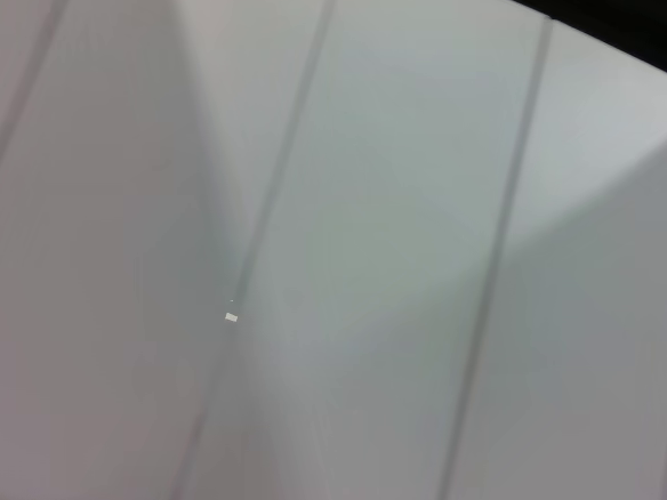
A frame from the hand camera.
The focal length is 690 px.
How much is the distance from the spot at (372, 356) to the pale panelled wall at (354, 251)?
About 15.5 centimeters
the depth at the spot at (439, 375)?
About 102.7 centimeters
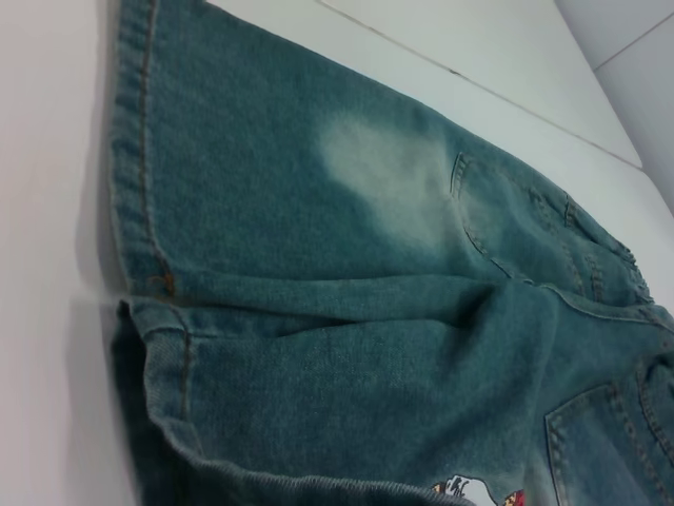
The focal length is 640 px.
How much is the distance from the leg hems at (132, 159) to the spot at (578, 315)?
About 28.9 centimeters
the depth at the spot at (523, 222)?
About 47.3 centimeters
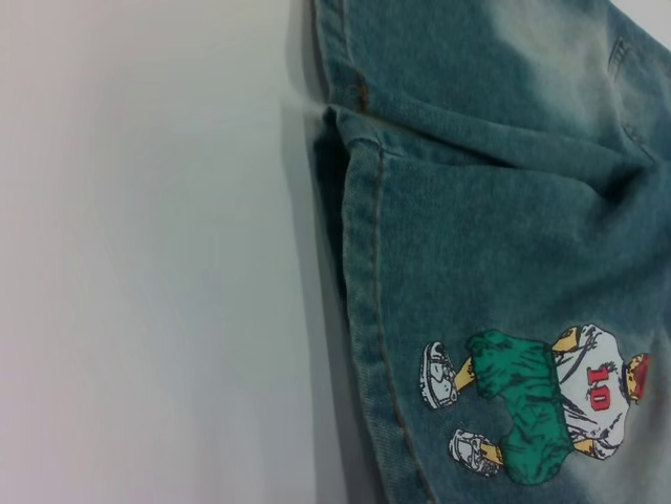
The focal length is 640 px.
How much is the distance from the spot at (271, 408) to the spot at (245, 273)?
About 4.2 centimeters
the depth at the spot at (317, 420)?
About 19.9 centimeters
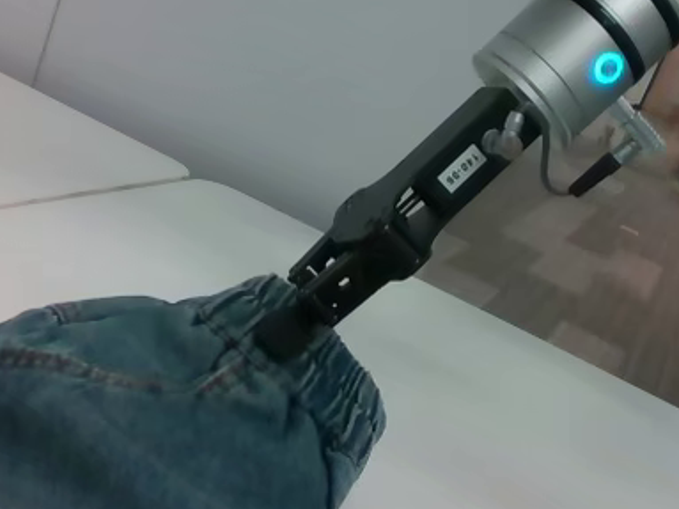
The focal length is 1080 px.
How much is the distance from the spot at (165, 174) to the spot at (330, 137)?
About 12.9 centimeters
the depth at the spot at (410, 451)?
About 53.1 centimeters
